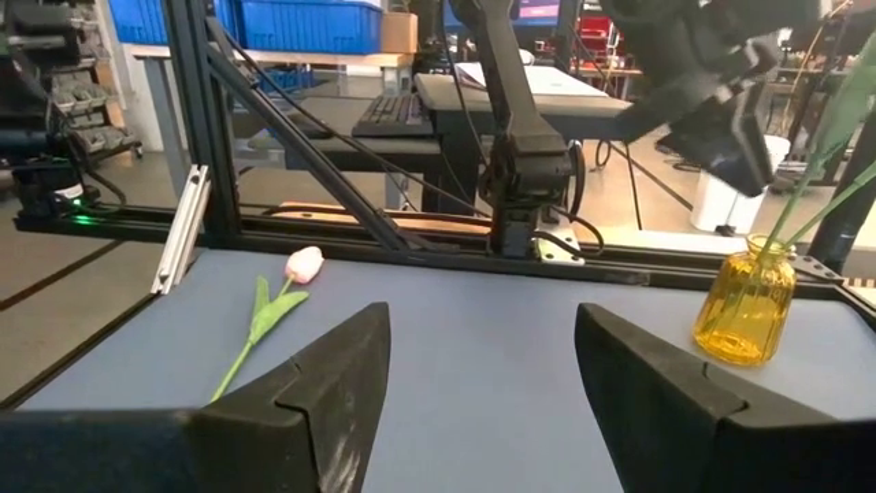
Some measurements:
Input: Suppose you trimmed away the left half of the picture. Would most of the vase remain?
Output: Yes
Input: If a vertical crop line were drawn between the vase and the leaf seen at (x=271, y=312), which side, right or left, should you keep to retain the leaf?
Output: Left
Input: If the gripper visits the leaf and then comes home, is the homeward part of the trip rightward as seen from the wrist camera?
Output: Yes
